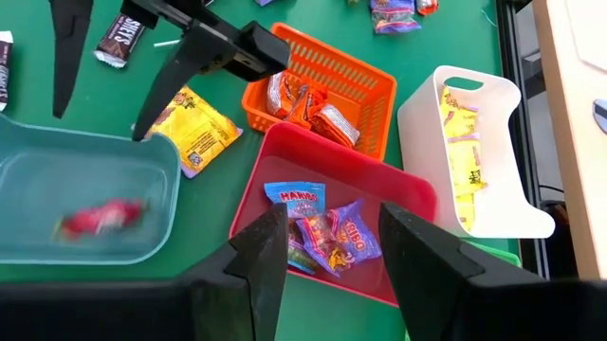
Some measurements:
In the eye-in-hand camera, how far vertically is the orange bin at (x=361, y=85) from the gripper's approach line?
[A] 2.0 cm down [B] 2.0 cm up
-> [B]
Under 50 cm from my fingertips to the white bin at (x=508, y=219)?
[A] Yes [B] No
-> [A]
Do you need to move left to be aligned with the orange bin at (x=361, y=85)?
[A] Yes [B] No
-> [B]
left or right of the jaws: the yellow packet at (x=199, y=129)
[A] left [B] right
-> [A]
